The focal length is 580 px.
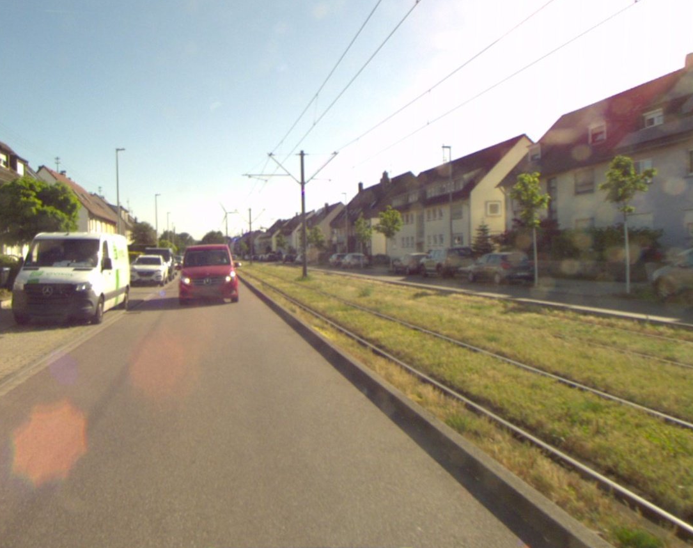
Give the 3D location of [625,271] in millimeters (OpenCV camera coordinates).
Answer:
(11202, -150, 28230)

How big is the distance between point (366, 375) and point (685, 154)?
29438mm

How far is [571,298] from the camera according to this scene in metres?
23.2

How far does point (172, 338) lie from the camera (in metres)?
11.2

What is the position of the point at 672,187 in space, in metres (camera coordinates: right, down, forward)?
(15.31, -4.31, 33.27)

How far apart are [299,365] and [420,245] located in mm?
59732

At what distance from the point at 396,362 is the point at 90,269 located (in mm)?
7578

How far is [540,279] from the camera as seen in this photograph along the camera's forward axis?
2683 centimetres

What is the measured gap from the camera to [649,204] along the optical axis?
114 feet

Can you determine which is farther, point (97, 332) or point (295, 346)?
point (97, 332)

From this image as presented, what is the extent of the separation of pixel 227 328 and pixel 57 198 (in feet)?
40.1

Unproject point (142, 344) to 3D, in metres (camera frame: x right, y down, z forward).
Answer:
(-3.95, 1.36, 10.58)

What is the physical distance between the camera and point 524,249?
3516 cm

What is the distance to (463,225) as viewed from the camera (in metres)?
56.8

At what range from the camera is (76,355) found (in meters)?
9.35

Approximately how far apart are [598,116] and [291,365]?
40822mm

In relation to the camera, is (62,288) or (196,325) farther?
(196,325)

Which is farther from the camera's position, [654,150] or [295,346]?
[654,150]

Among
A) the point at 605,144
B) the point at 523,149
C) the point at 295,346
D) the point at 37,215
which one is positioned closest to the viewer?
the point at 295,346

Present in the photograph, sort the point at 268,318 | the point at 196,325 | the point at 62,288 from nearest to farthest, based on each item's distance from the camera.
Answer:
the point at 62,288 → the point at 196,325 → the point at 268,318

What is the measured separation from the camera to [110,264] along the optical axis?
13.1 meters

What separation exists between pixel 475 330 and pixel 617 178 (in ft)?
37.5

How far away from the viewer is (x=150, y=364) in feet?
28.1
